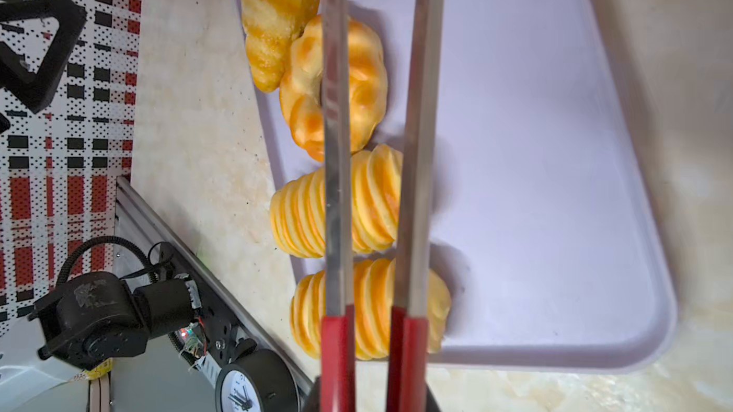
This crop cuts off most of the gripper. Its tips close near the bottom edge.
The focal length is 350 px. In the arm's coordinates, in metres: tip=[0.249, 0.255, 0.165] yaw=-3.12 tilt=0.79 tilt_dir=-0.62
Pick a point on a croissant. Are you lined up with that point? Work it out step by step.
Croissant: at (374, 271)
Going straight down, the gripper lands at: (523, 286)
Gap right in the picture ≈ -0.088 m
Gap up in the picture ≈ 0.003 m
Picture right, in the arm's axes = (cos(yaw), sin(yaw)) = (cos(-3.12), sin(-3.12)) = (-1.000, -0.022)
Picture up, in the arm's axes = (-sin(yaw), cos(yaw)) = (0.022, -1.000)
Move = gap right · picture right + gap up · picture up = -0.088 · (-1.000, -0.022) + 0.003 · (0.022, -1.000) = (0.088, -0.001) m
Goal = tip + move = (0.249, 0.255) + (0.088, -0.001) = (0.337, 0.254) m
Length of the move = √(0.088² + (-0.001)²) = 0.088 m
Lined up (within 0.02 m)? 0.088 ≥ 0.02, so no
